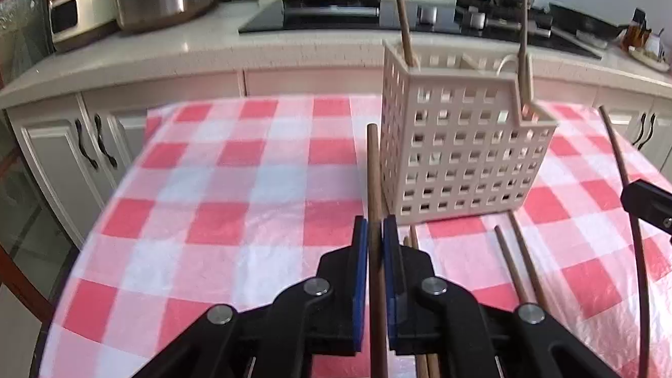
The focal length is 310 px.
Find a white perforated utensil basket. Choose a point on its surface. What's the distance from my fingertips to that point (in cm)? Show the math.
Where the fingertips would meet: at (375, 231), depth: about 13.1 cm
White perforated utensil basket: at (459, 150), depth: about 24.0 cm
Ahead = object depth - fingertip depth = 24.0 - 13.1 = 10.9 cm
Right of the fingertips: about 6.6 cm
Down from the fingertips: about -3.4 cm
Straight-line distance = sqrt(ahead^2 + right^2 + down^2) = sqrt(10.9^2 + 6.6^2 + (-3.4)^2) = 13.2 cm
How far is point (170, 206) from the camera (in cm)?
27.4
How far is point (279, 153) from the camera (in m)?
0.367
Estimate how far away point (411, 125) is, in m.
0.219
